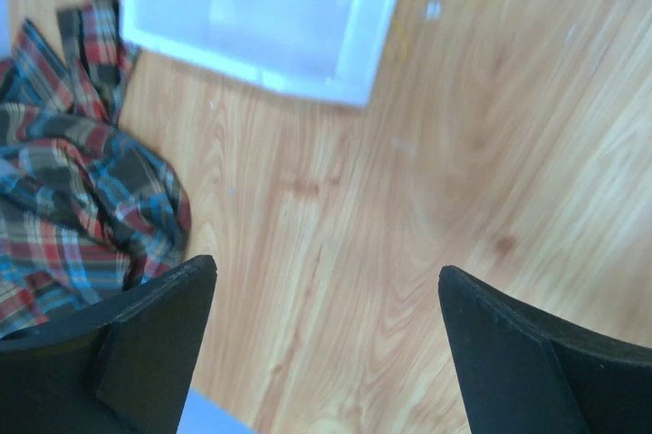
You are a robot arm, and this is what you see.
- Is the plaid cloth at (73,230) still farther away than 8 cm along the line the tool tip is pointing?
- Yep.
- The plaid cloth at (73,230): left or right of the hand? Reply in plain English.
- I'm going with left.
